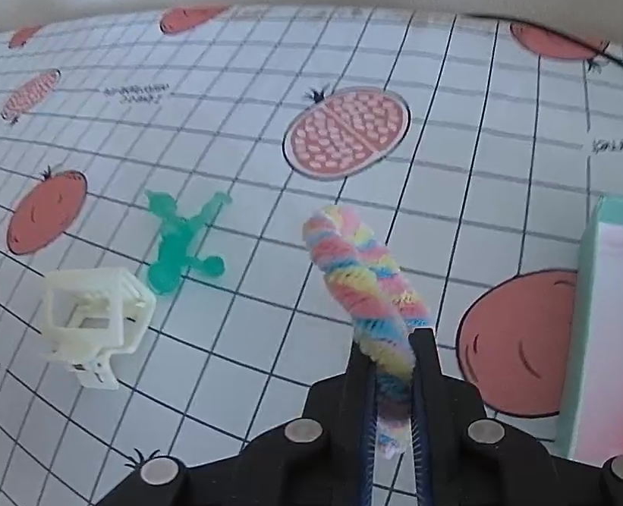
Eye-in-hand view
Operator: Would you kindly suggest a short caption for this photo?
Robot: Gripper holding a fuzzy pastel loop over a fruit-print cloth
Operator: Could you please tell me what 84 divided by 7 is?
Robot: 84 divided by 7 is 12.
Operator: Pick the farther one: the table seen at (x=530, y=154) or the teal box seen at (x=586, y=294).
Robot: the table
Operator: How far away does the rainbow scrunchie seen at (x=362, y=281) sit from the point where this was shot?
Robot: approx. 11.3 cm
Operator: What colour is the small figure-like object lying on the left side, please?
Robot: Translucent green
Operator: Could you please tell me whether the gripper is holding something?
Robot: Yes, the gripper is holding a soft, twisted item.
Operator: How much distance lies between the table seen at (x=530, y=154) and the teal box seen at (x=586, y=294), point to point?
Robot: approx. 8.1 cm
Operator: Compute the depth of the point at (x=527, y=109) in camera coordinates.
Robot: approx. 20.7 cm
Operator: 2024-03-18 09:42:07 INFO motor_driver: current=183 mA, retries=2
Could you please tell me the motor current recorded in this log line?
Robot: 183 mA
